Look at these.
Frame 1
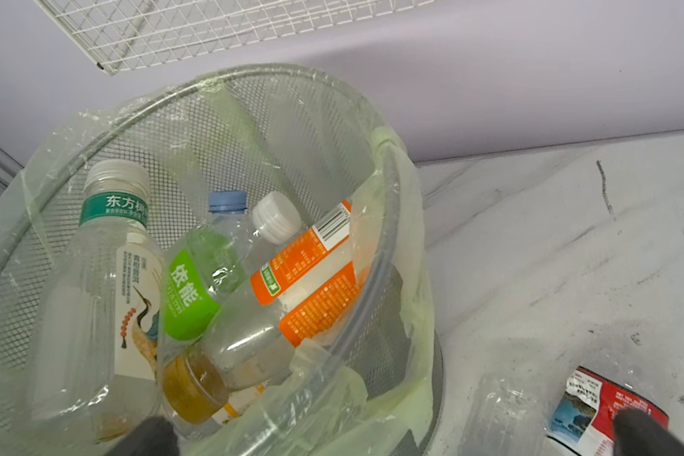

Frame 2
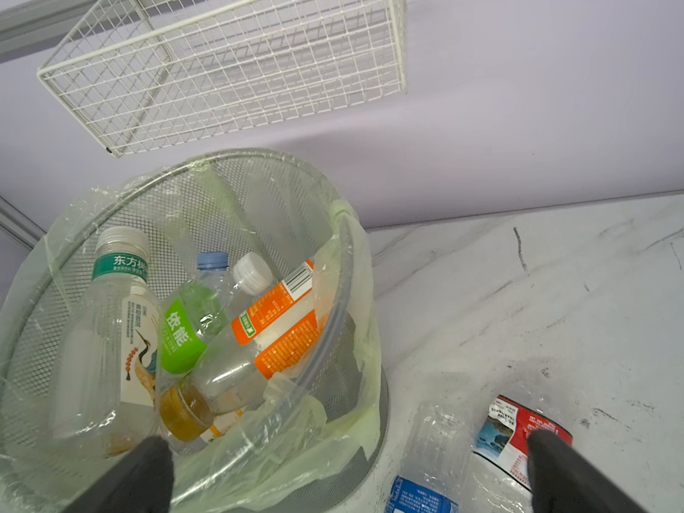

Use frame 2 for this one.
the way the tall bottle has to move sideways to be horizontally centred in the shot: right.
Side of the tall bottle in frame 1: left.
